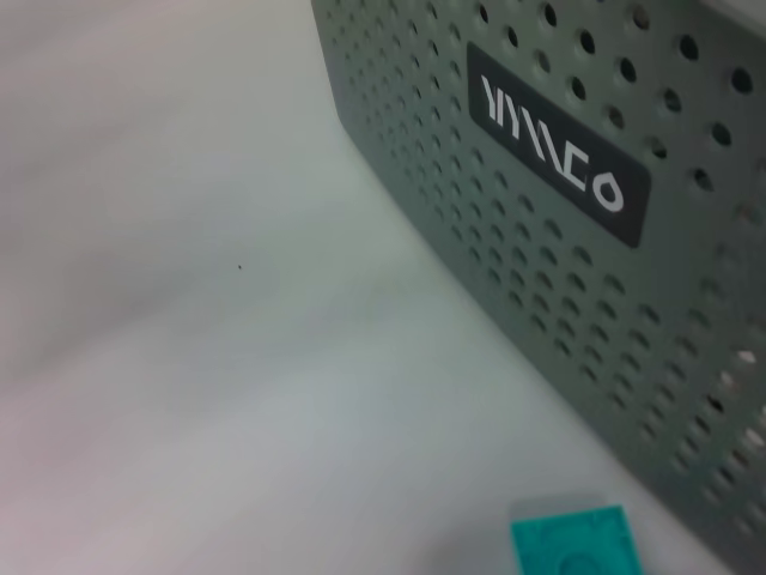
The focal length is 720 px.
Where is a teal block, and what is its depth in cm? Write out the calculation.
Position in the image: (589, 542)
Opposite edges: (514, 540), (632, 540)
Apparent span = 632 - 514 = 118 px
Physical span ≈ 3.3 cm
Distance from the camera = focal length * physical span / apparent span = 720 * 3.3 / 118 = 20.1 cm
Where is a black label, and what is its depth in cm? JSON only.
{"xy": [594, 174], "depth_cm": 14.6}
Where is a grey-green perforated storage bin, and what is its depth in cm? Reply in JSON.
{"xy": [570, 146], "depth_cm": 14.8}
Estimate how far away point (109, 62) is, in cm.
35.8
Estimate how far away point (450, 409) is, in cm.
23.4
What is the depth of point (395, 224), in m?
0.280
